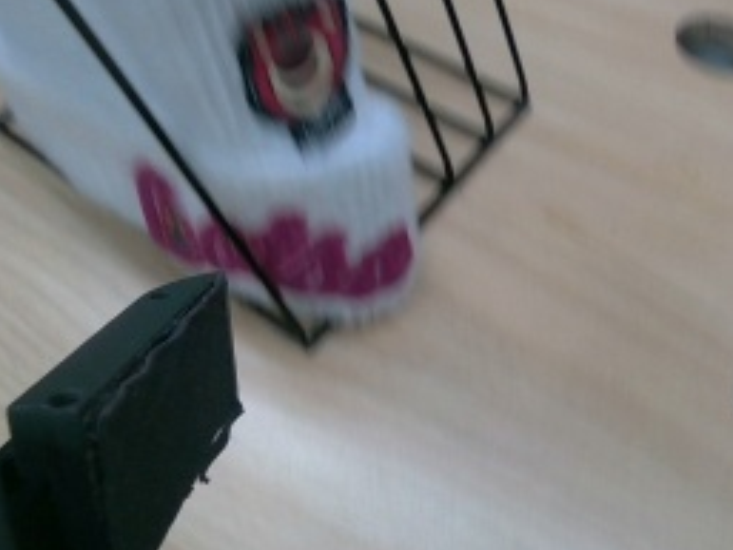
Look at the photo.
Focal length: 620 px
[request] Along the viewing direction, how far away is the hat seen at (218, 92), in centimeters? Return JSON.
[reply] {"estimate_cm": 18.5}
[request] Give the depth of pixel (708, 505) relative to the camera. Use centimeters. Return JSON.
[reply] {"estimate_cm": 18.9}
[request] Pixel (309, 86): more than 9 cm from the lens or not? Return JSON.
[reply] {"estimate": true}
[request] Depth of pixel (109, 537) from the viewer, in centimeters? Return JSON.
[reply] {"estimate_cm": 6.7}
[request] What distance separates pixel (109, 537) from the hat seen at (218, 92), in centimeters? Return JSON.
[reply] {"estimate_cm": 14.4}
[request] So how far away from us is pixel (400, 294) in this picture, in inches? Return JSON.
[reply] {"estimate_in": 9.3}
